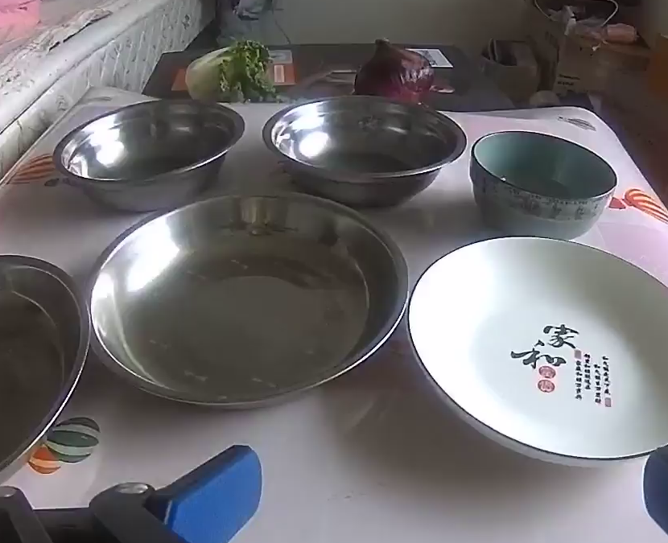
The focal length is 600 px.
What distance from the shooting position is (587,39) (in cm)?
151.2

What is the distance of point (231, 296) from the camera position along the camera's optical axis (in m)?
0.394

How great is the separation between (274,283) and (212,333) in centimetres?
6.0

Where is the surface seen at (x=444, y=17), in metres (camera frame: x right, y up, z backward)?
(0.343, 0.868, -1.904)

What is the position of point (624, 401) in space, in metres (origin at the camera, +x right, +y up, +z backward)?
(0.166, -0.075, -0.314)

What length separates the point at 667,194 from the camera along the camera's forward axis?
1.048 metres

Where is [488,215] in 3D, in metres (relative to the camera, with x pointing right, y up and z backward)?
(0.117, 0.044, -0.449)

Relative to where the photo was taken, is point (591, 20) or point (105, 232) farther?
point (591, 20)

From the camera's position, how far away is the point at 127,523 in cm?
8.0

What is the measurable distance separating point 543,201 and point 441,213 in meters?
0.102

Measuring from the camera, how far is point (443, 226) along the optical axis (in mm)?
470

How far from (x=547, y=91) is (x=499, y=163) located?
4.488ft

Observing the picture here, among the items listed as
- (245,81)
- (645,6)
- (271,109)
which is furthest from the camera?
(645,6)

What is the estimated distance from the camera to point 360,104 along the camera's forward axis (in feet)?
1.798

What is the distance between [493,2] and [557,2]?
253 mm

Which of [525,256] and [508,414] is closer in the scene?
[508,414]

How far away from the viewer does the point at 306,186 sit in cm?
48.6

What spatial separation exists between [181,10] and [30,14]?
609mm

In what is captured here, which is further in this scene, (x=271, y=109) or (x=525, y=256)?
(x=271, y=109)

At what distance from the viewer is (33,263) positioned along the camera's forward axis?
0.361m

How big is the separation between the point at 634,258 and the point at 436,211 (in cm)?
16.6

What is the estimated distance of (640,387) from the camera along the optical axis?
319 mm

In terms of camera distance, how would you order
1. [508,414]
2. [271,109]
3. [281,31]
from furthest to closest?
[281,31]
[271,109]
[508,414]
